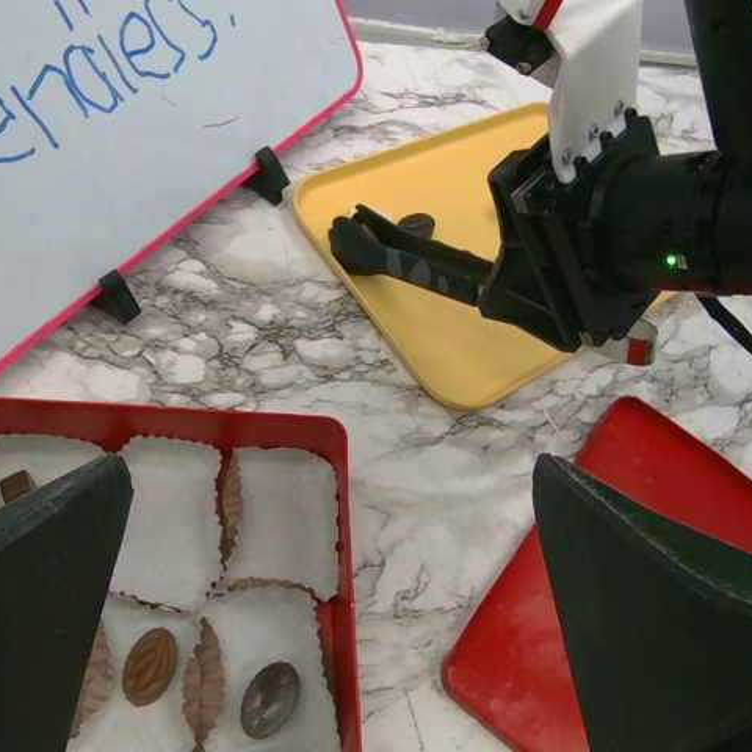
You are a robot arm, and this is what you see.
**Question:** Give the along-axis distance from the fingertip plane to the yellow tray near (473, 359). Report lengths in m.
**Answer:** The yellow tray near (473, 359): 0.237 m.

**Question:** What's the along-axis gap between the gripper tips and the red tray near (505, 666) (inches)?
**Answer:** 1.6 in along the approach axis.

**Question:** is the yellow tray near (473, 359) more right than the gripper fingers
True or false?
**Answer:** True

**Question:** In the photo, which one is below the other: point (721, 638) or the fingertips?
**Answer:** In the photo, point (721, 638) is below the fingertips.

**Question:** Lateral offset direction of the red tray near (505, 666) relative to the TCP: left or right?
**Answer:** Right!

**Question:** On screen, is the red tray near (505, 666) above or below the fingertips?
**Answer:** In the shot, the red tray near (505, 666) is below the fingertips.

